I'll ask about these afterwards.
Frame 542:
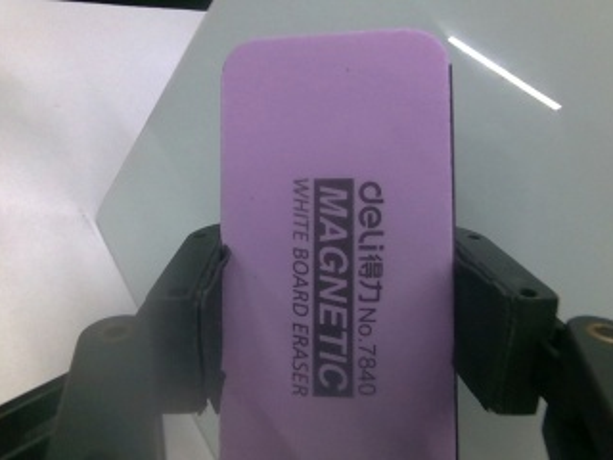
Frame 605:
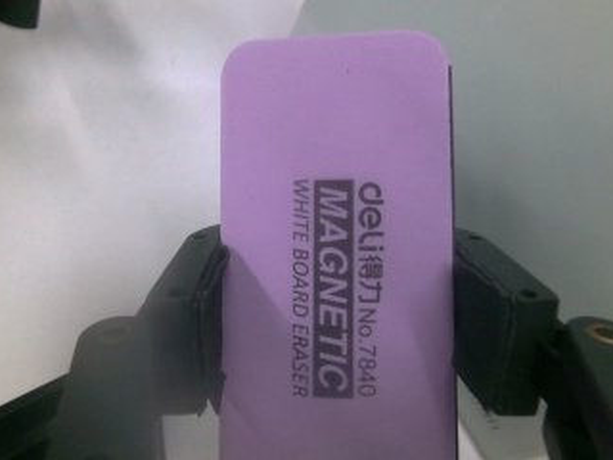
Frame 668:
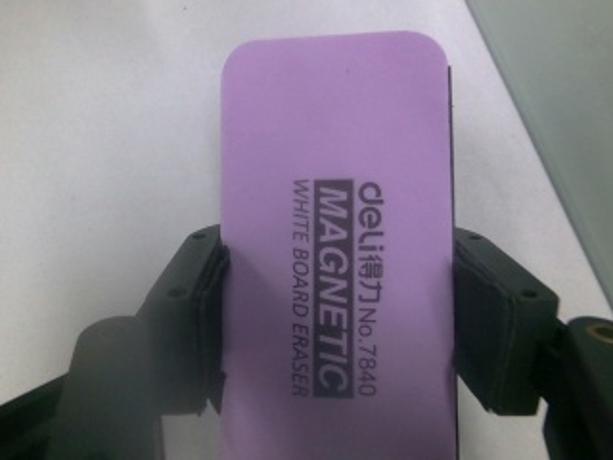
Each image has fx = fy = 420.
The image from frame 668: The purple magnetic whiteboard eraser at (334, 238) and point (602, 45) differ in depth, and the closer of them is the purple magnetic whiteboard eraser at (334, 238).
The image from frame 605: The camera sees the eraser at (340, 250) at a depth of 7.9 cm.
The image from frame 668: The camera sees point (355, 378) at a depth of 7.6 cm.
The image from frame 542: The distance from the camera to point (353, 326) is 8.0 cm.
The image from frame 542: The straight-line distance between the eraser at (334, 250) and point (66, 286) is 18.1 cm.
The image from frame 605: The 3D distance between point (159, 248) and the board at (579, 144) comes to 16.7 cm.
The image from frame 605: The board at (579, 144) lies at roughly 11.5 cm from the camera.
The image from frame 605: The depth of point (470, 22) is 13.6 cm.
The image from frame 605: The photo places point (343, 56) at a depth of 8.4 cm.
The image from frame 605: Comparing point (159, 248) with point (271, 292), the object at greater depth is point (159, 248).
